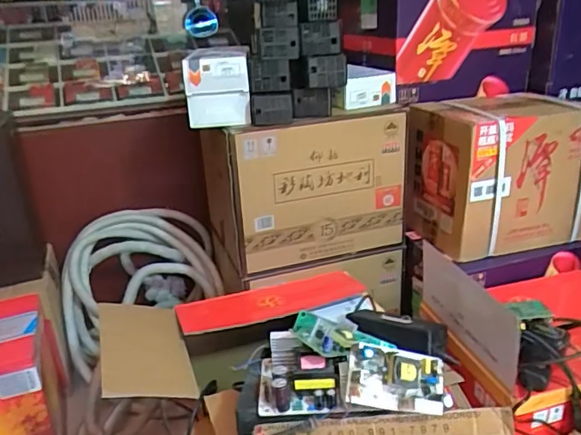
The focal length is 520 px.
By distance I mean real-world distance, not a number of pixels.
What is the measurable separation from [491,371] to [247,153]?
0.560 metres

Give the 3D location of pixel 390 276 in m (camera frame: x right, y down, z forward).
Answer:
(0.229, 0.134, 1.201)

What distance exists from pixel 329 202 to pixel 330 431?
54.6cm

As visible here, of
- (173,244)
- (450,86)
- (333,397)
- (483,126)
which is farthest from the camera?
(173,244)

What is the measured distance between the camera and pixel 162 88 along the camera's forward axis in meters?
1.249

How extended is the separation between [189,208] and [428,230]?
1.935 feet

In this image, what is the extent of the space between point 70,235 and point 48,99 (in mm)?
372

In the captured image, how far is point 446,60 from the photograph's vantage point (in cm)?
113.7

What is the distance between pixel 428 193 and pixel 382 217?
0.111 meters

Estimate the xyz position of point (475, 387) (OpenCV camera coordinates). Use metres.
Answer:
(0.300, 0.277, 0.858)

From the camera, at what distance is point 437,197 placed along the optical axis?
1103 mm

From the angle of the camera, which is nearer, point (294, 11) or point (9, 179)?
point (294, 11)

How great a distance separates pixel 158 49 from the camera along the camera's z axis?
1381 millimetres

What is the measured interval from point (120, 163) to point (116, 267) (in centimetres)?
27.3

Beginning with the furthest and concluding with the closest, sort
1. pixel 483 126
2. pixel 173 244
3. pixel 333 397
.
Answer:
pixel 173 244 → pixel 483 126 → pixel 333 397

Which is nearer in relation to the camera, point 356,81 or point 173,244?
point 356,81

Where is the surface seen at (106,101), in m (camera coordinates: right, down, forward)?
(-0.437, -0.276, 1.239)

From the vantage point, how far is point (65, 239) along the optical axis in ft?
4.613

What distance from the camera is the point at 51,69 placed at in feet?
4.139

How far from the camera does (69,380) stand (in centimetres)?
120.8

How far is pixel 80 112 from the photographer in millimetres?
1228

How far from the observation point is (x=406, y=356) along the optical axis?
62.7cm

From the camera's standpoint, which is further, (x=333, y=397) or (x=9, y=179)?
(x=9, y=179)
